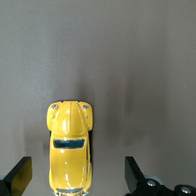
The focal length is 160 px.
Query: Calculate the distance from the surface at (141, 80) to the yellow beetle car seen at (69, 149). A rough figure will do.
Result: About 11 centimeters.
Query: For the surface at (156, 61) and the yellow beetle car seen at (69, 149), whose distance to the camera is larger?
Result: The surface at (156, 61).
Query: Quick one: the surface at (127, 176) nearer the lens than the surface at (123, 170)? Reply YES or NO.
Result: YES.
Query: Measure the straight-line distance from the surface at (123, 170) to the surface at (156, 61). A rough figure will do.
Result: About 13 centimeters.
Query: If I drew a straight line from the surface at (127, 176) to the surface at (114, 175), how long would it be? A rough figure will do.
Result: About 5 centimeters.
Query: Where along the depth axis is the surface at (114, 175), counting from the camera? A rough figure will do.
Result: About 19 centimeters.
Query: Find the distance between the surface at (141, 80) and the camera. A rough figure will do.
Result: About 18 centimeters.
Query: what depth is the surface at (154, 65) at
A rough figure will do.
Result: About 18 centimeters.
